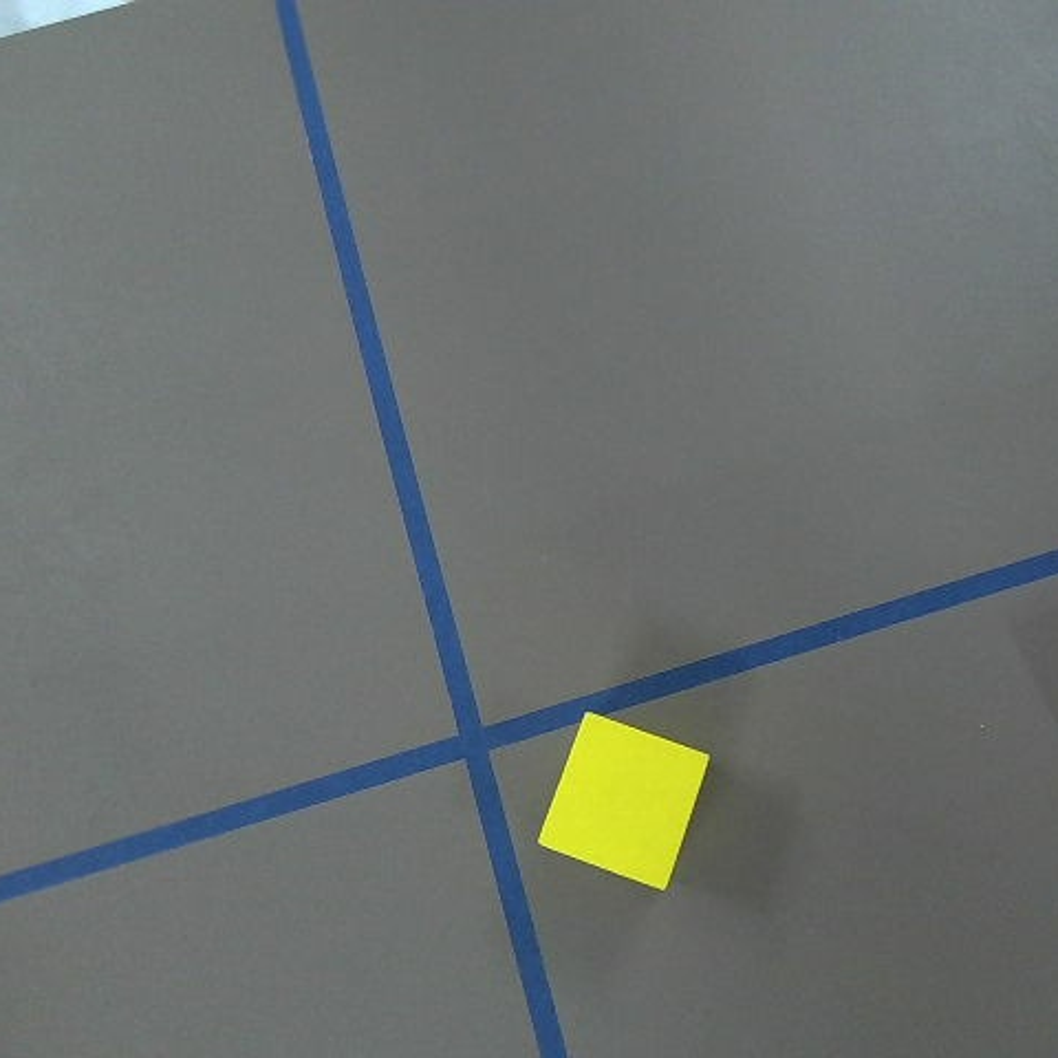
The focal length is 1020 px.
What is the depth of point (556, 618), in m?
0.445
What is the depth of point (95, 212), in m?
0.490
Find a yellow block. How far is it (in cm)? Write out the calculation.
Pixel: (627, 794)
Opposite edges: (600, 868), (648, 735)
Apparent span = √((648 - 600)² + (868 - 735)²) = 141 px
True span ≈ 5.1 cm
Distance = focal length × true span / apparent span = 1020 × 5.1 / 141 = 36.9 cm
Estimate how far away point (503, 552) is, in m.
0.452
